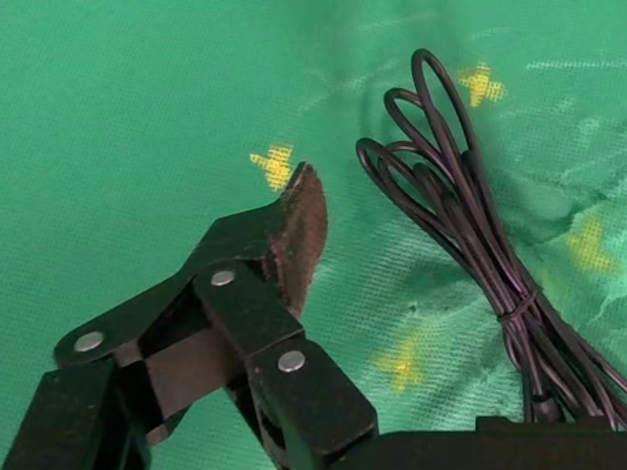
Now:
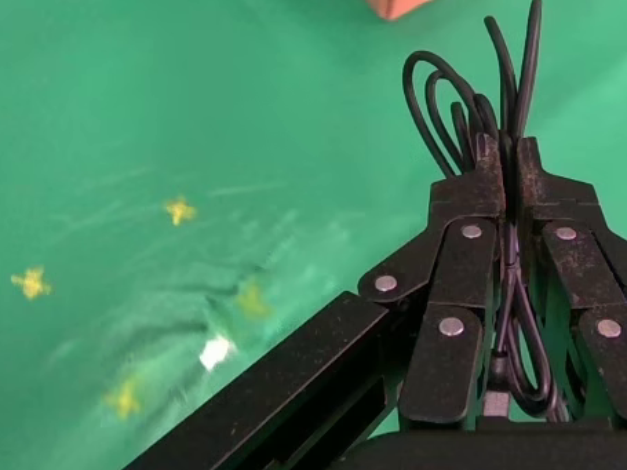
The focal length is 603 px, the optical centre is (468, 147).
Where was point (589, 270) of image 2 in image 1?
on the gripper
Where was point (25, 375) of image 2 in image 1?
hidden
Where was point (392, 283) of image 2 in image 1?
on the gripper
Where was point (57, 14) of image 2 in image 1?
out of view
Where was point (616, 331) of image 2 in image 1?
on the gripper
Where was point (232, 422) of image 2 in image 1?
on the gripper
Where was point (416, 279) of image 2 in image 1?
on the gripper
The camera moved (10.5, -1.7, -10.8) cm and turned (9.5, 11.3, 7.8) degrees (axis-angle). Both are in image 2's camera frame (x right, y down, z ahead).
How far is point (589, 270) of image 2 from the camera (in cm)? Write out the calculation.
In image 1: it moves with the camera, so can't triangulate
Estimated depth ≈ 10.2 cm
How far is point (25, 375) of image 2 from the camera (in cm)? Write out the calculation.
In image 1: hidden, so can't triangulate
Estimated depth ≈ 24.1 cm
